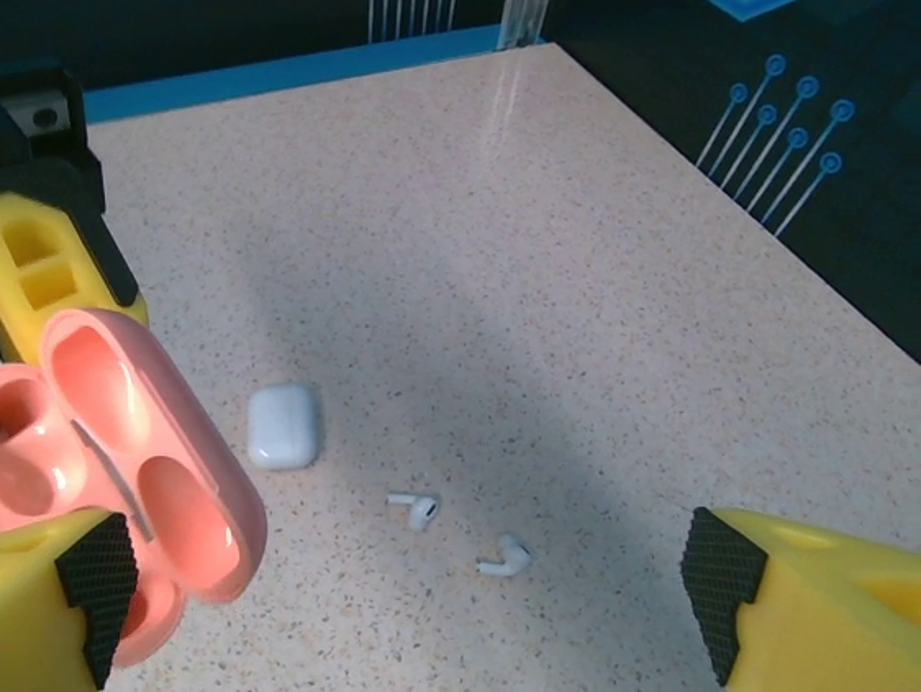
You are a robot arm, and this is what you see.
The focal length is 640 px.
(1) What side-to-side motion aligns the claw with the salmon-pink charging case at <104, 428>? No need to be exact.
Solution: 2 inches to the left
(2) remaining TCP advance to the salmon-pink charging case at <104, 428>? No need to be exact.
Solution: About 1 inch
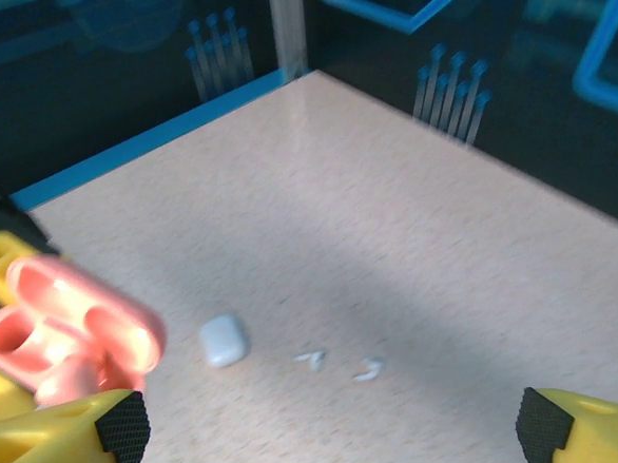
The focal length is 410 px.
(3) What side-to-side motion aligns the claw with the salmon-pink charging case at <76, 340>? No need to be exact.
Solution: 3 inches to the left
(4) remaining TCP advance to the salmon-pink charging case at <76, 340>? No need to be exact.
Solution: About 2 inches
